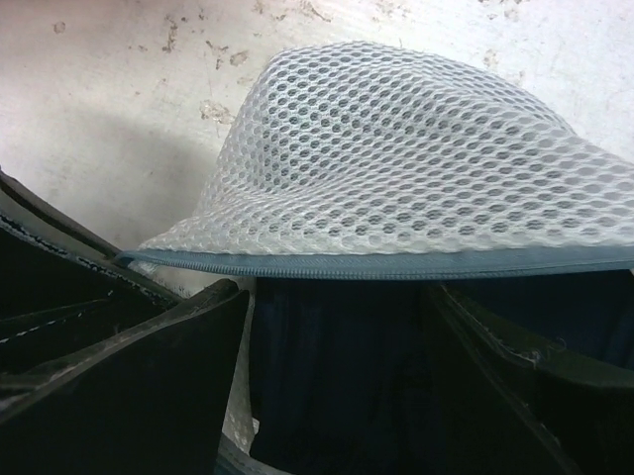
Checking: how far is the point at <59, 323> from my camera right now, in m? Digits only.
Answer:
0.133
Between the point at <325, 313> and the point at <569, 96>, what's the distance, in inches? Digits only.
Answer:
6.7
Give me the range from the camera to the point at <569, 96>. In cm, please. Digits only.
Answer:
21.9
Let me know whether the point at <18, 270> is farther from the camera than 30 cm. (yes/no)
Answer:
no
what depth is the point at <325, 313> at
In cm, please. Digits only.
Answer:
18.7
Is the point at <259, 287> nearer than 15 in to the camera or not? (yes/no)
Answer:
yes
